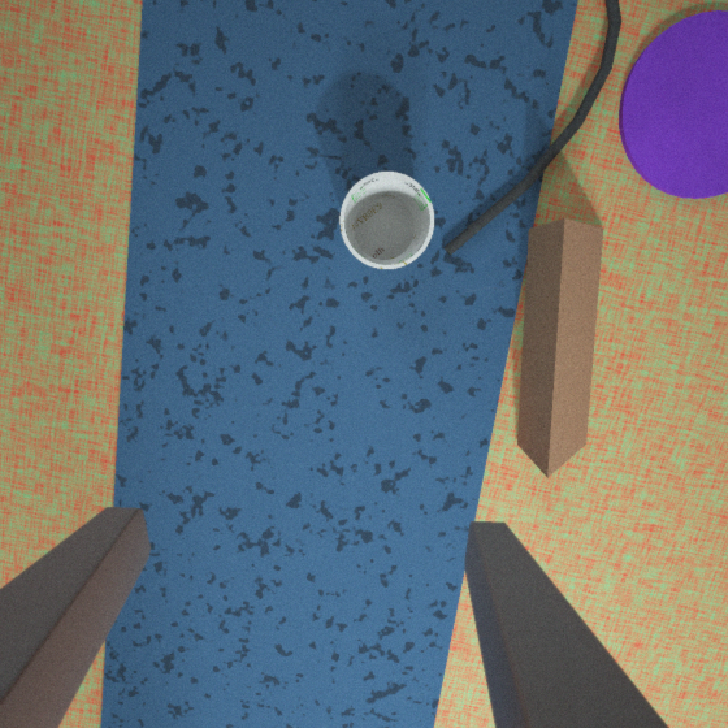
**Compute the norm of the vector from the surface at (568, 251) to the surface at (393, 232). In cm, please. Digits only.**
9

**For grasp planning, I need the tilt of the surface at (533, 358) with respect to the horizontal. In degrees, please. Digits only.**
90

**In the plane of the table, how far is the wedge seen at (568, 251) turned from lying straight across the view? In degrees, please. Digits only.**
90

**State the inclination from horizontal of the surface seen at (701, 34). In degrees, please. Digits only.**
0

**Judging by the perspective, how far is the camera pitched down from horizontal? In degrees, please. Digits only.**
80

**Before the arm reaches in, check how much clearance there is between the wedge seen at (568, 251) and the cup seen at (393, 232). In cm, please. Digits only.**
6

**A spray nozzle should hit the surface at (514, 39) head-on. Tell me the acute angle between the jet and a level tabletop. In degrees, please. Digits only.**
90

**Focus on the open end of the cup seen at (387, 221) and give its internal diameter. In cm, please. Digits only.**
4

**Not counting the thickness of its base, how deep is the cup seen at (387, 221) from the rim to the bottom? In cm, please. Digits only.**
4

